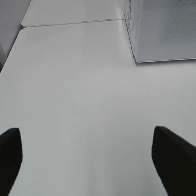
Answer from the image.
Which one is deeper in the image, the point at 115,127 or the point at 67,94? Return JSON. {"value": "point at 67,94"}
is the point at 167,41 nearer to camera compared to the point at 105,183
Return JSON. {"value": false}
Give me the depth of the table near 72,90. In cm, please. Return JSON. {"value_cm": 47.8}
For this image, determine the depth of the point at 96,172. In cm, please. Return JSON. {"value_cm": 35.2}
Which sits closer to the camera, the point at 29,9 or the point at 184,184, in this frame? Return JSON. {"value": "point at 184,184"}
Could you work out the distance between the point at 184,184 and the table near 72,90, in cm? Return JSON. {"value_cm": 40.3}
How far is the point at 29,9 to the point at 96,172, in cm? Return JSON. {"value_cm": 68.6}
